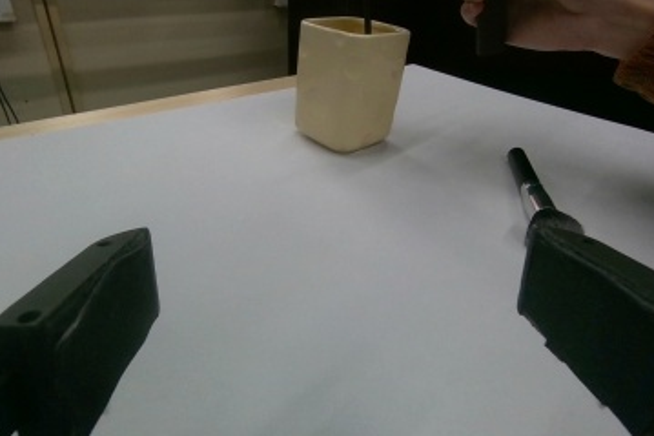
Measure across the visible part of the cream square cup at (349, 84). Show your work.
Physical span ~ 9.5 cm
Edges: (298, 76), (397, 93)
Span in pixels = sqrt((397 - 298)**2 + (93 - 76)**2) = 100 px
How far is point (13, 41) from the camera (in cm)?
117.0
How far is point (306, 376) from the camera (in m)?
0.188
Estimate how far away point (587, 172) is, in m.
0.392
